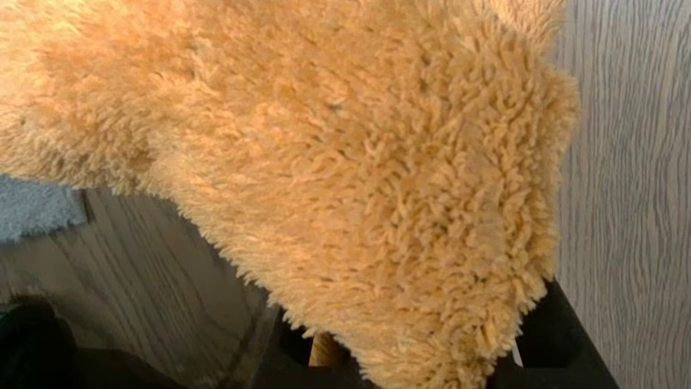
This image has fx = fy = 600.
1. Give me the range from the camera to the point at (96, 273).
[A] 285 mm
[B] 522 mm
B
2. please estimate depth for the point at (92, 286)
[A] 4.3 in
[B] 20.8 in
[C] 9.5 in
B
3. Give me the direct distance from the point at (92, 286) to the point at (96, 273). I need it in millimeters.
14 mm
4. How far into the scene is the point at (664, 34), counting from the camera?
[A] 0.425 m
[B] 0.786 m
A
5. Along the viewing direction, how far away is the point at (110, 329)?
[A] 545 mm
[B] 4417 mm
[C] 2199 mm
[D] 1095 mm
A
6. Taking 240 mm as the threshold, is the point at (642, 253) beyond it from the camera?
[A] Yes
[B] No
A
